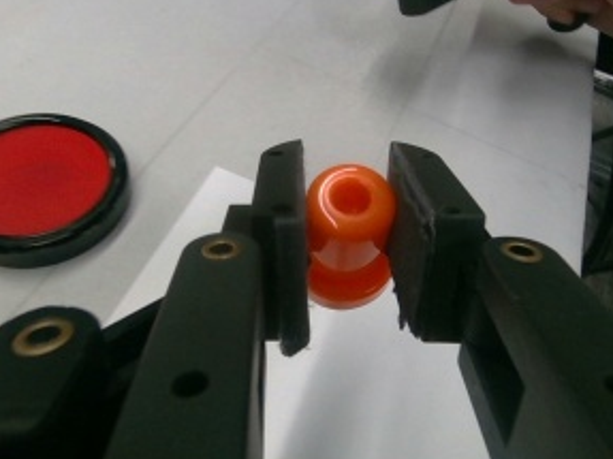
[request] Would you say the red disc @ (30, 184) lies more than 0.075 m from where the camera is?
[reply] yes
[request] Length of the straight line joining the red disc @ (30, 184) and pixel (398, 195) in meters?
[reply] roughly 0.151 m
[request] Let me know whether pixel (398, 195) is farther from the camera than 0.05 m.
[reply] yes
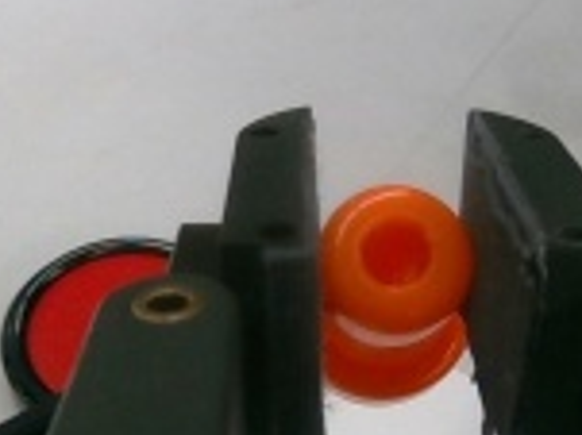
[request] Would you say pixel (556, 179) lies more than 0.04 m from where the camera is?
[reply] yes
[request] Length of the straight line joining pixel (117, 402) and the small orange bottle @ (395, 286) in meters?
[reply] roughly 0.046 m
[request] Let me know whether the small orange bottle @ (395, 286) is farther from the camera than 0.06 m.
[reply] yes
